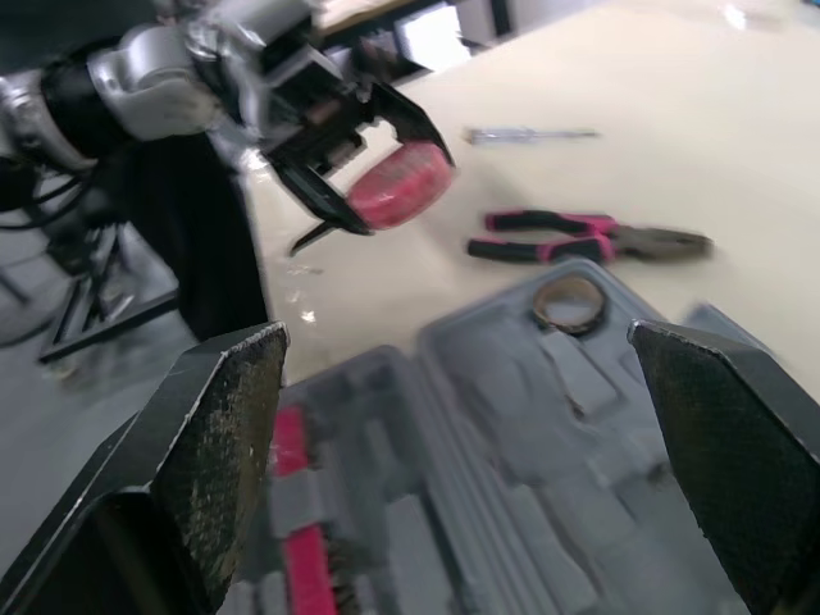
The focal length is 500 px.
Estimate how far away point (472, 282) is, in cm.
34.6
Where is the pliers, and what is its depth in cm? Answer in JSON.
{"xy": [598, 240], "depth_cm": 31.7}
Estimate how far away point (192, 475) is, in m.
0.062
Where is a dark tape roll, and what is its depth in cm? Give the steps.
Location: (573, 287)
Edge pixels: (536, 294), (603, 313)
Size in the image = √((603 - 536)² + (313 - 294)²) = 70 px
Physical size ≈ 4.0 cm
Distance = focal length · physical size / size in the image = 500 · 4.0 / 70 = 28.6 cm
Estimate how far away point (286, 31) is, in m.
0.255
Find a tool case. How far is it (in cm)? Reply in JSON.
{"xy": [484, 474], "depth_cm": 22.1}
